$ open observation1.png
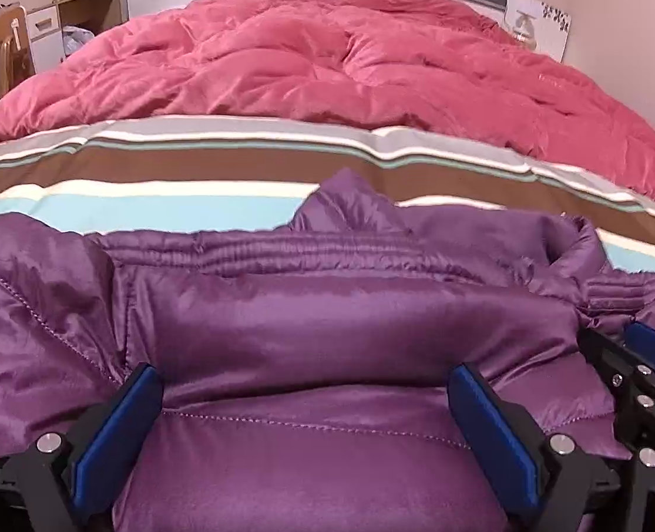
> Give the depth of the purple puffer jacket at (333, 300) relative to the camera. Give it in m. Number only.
0.118
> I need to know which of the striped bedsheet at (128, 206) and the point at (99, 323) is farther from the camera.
striped bedsheet at (128, 206)
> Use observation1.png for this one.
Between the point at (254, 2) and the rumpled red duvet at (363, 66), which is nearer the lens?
rumpled red duvet at (363, 66)
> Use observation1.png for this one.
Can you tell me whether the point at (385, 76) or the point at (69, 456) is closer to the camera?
point at (69, 456)
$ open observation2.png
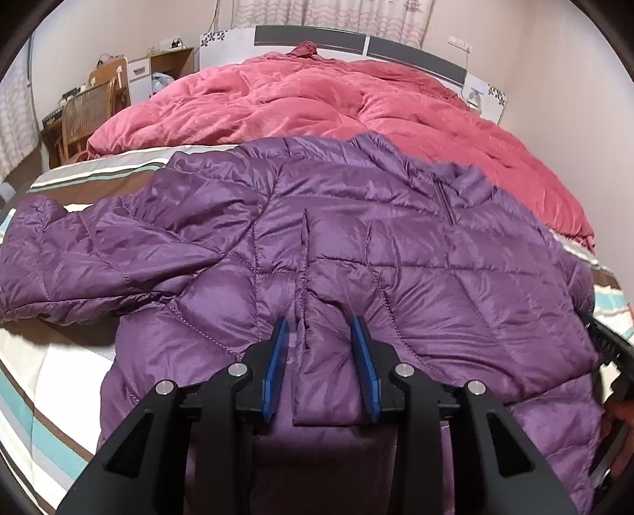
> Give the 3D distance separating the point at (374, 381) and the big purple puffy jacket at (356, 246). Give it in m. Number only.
0.088
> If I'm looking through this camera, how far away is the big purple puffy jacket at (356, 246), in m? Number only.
0.145
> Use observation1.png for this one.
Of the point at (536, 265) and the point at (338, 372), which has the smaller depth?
point at (338, 372)
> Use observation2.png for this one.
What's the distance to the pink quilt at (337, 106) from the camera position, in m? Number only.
0.502
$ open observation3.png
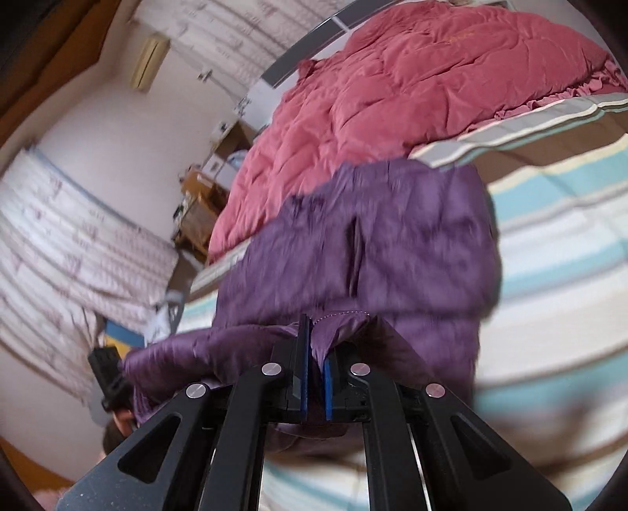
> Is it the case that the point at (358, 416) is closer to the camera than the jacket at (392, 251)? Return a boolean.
true
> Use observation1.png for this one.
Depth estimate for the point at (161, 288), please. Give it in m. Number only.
0.119
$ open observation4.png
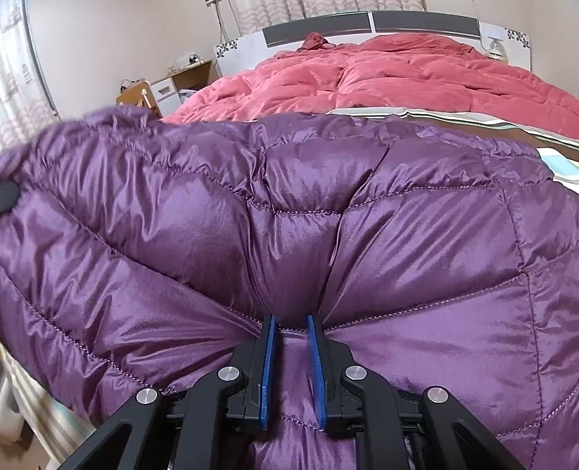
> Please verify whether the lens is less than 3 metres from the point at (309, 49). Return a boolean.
true
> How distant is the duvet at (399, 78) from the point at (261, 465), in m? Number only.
0.804
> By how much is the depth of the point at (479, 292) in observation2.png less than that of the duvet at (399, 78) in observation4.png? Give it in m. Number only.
0.473
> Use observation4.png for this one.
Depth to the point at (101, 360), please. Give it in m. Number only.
0.096
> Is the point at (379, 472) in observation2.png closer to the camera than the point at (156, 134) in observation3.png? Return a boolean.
true
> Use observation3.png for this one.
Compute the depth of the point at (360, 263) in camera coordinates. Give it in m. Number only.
0.280
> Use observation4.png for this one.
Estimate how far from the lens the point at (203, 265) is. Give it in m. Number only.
0.132
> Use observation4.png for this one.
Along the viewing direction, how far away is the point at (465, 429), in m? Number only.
0.045
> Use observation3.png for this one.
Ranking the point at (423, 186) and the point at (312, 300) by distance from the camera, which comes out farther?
point at (312, 300)
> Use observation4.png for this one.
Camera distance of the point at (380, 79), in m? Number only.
0.575
